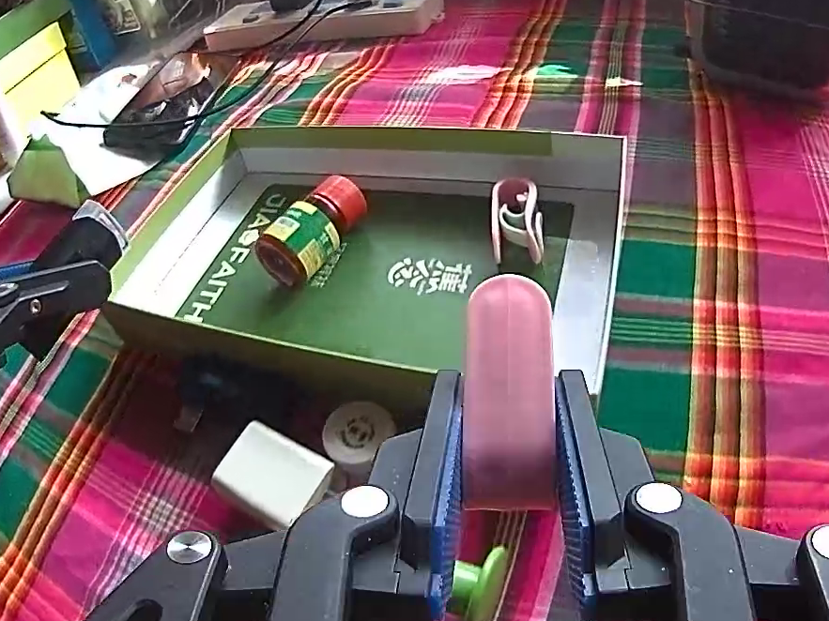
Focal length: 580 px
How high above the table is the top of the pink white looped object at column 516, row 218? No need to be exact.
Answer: Its top is 20 mm up.
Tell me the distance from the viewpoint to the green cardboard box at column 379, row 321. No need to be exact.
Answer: The green cardboard box at column 379, row 321 sits about 252 mm away.
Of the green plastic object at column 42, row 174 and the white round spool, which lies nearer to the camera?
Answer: The nearer one is the white round spool.
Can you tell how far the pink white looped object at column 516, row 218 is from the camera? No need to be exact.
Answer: I'd say 272 mm.
